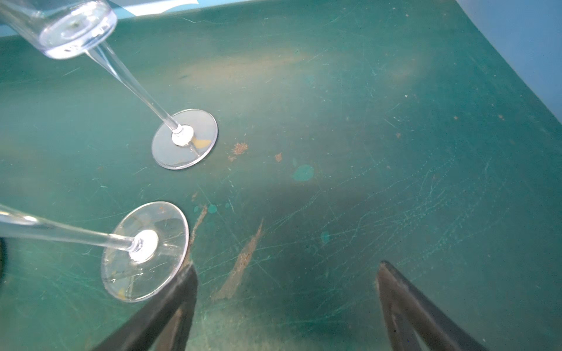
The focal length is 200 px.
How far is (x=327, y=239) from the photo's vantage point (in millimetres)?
152

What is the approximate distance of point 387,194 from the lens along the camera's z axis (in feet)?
0.54

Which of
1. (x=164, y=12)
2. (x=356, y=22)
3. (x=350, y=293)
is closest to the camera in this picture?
(x=350, y=293)

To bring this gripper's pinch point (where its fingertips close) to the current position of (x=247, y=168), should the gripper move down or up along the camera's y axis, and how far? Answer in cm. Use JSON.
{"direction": "up", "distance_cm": 4.4}

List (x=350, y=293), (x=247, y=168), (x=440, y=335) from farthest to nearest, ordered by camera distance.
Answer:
(x=247, y=168) > (x=350, y=293) > (x=440, y=335)

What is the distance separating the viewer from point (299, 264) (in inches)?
5.75

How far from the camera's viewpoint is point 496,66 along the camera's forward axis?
0.699 ft

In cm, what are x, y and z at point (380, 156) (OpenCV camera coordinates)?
(8.8, -0.3, 17.8)

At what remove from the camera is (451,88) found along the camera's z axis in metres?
0.20

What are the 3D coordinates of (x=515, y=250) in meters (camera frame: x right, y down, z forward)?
(0.163, 0.060, 0.138)

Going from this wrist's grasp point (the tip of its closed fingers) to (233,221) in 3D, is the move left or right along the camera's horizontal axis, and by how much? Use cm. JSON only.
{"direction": "left", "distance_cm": 4.0}

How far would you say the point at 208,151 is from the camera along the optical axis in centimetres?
19.7

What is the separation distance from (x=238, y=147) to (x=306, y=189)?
0.259 ft

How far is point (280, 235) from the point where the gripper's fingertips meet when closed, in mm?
62

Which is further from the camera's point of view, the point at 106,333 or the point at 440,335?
the point at 106,333

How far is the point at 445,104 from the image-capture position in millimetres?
197

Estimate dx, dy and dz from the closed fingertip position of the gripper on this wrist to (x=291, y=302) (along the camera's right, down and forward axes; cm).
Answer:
(0.7, 4.2, 4.2)

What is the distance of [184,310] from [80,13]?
15.5cm

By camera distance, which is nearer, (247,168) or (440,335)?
(440,335)

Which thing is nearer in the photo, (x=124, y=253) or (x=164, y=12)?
(x=124, y=253)

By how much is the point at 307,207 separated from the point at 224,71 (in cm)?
19.2

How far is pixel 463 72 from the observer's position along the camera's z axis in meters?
0.21

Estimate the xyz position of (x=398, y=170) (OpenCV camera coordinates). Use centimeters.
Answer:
(10.1, 0.8, 17.1)

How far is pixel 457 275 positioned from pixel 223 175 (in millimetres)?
192

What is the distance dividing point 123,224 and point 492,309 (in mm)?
278

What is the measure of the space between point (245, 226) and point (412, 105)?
0.20 metres

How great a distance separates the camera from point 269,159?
187 mm
